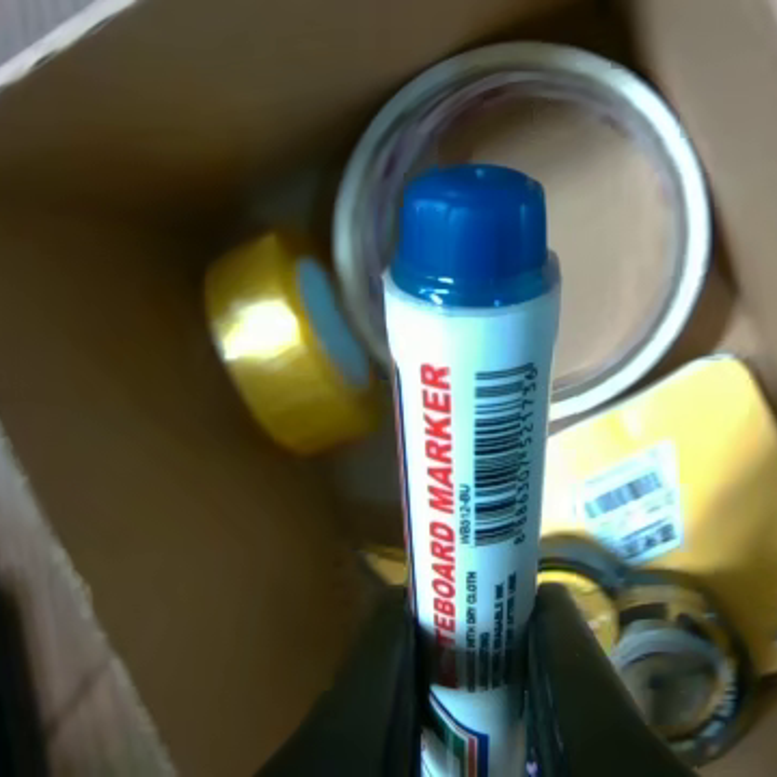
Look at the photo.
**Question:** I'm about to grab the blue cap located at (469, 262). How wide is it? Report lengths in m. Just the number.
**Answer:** 0.012

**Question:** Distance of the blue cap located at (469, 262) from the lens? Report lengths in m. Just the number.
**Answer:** 0.056

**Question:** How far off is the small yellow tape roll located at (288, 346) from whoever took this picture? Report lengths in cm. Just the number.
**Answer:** 16.1

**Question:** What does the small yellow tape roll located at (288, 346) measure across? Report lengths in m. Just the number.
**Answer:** 0.030

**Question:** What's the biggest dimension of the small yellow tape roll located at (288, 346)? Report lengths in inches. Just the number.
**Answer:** 2.0

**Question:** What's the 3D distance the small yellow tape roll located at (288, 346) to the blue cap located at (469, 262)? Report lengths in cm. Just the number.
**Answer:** 11.3

